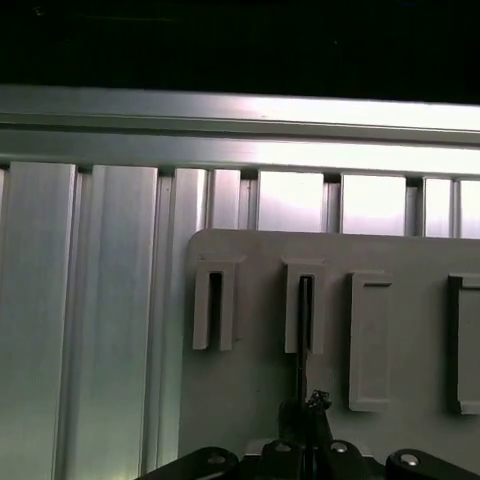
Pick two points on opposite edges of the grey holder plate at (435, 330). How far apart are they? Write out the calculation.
True size ~ 9.9 cm
Opposite edges: (385, 456), (394, 237)
Size in pixels = sqrt((394 - 385)**2 + (456 - 237)**2) = 219 px
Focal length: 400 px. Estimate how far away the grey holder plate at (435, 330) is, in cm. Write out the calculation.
Depth = focal length * true size / size in pixels = 400 * 9.9 / 219 = 18.1 cm
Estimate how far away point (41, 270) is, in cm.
18.3
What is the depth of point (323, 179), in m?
0.19
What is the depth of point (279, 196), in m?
0.19
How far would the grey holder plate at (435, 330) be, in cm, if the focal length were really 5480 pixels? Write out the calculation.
Depth = focal length * true size / size in pixels = 5480 * 9.9 / 219 = 247.7 cm
